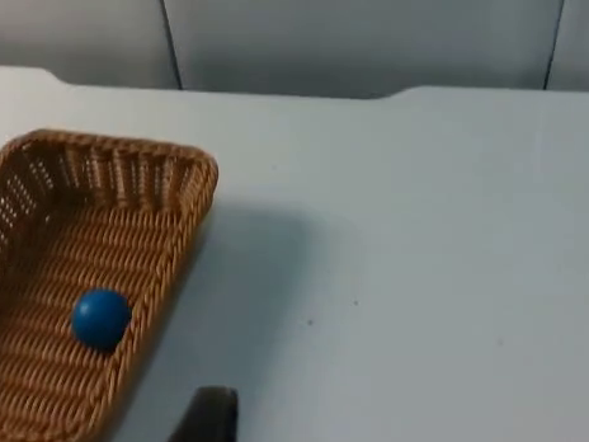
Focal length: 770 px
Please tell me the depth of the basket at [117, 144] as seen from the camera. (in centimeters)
around 62.5 cm
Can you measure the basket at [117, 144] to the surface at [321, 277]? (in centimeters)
around 19.8 cm
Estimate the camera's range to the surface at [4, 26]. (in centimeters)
around 87.5 cm
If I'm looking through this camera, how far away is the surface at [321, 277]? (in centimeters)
around 59.0 cm
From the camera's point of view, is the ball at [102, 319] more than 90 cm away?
no
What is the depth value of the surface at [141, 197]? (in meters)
around 0.637 m
